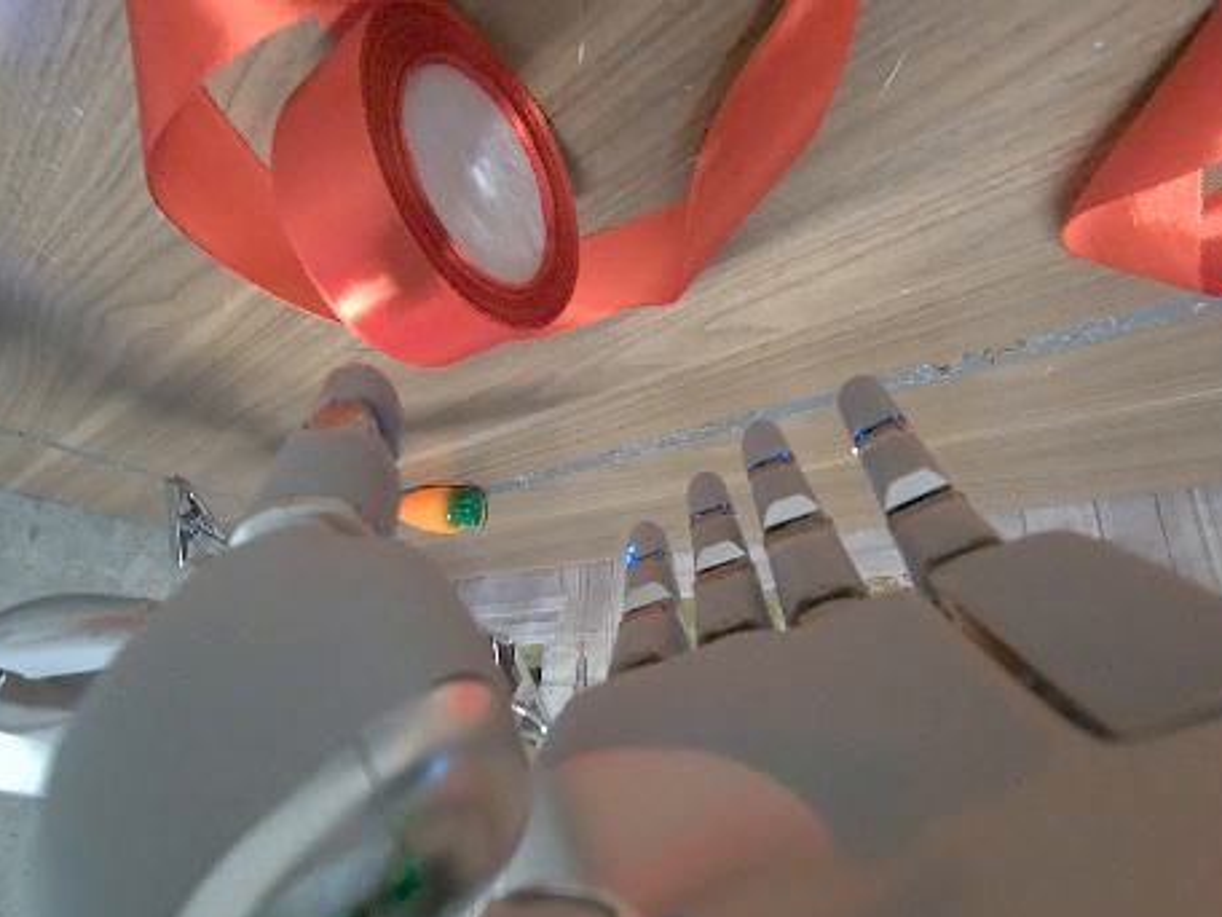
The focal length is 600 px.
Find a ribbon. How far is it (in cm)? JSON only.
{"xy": [288, 223], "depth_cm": 15.4}
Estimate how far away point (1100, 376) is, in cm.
32.8
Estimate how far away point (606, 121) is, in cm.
20.4
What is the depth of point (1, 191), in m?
0.25
